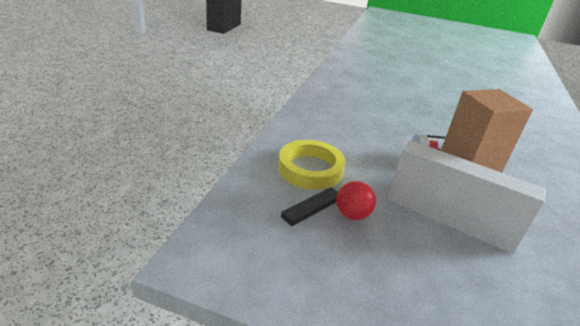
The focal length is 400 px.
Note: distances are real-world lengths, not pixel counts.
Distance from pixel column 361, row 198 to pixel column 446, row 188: 12.0 cm
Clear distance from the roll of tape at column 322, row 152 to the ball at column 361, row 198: 3.9 cm
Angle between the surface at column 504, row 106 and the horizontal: 1°
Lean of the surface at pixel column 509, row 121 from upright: 0°
